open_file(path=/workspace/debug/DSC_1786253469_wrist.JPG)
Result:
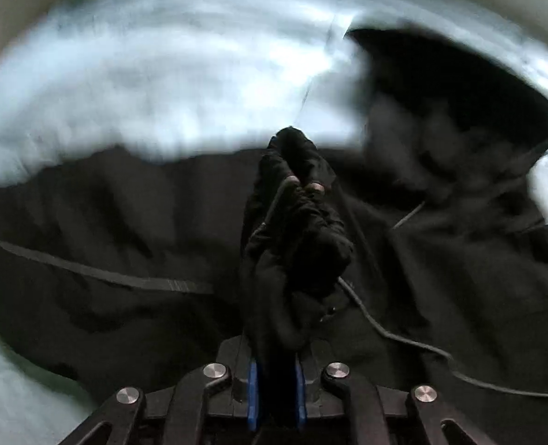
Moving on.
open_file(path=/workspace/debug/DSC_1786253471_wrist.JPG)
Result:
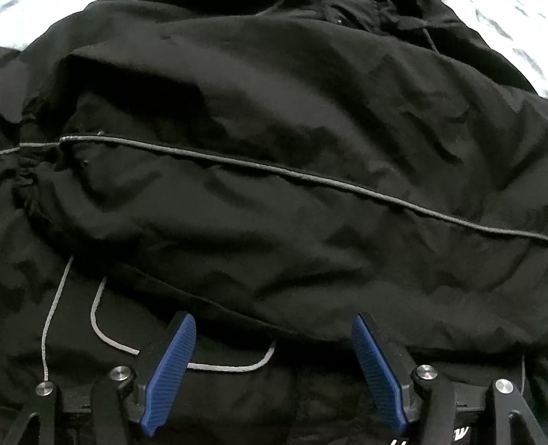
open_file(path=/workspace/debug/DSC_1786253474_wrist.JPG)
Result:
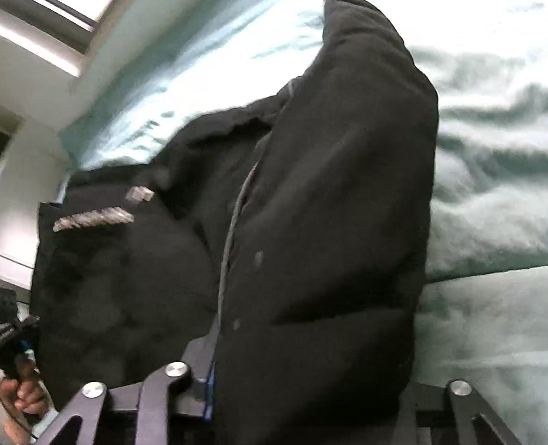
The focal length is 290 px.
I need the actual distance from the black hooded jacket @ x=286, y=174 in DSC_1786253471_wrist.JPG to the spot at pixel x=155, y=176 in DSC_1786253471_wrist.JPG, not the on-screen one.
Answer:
6.8 centimeters
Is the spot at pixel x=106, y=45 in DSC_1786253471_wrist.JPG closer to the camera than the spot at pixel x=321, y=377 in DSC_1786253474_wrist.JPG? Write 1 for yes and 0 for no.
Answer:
0
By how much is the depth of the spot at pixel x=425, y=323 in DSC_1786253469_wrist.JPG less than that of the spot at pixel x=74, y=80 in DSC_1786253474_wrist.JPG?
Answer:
56.9 centimeters
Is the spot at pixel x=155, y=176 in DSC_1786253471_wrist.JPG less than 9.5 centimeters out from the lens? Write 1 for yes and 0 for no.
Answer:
0
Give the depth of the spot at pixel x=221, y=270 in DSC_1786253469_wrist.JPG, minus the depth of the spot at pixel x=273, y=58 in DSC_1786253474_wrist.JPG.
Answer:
-17.1 centimeters
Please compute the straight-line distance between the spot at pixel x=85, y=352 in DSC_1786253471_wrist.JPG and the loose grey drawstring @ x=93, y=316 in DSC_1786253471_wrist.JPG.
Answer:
2.4 centimeters
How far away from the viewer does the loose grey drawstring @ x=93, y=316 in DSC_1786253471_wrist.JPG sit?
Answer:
13.5 centimeters
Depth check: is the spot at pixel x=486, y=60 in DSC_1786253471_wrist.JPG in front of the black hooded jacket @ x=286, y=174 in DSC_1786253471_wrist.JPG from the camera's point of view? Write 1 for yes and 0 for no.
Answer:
0
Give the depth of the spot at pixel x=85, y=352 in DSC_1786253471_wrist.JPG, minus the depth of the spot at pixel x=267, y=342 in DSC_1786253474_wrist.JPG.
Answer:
6.2 centimeters
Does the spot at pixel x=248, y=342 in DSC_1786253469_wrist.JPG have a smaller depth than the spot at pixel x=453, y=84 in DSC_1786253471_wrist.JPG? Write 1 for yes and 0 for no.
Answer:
1
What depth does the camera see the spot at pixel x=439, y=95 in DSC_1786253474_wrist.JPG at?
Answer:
16.7 centimeters
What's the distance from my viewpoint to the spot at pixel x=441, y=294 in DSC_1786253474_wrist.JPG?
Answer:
13.4 centimeters
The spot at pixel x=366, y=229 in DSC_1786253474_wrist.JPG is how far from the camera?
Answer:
7.2 centimeters
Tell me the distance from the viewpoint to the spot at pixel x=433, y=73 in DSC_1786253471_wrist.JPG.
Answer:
16.0 centimeters
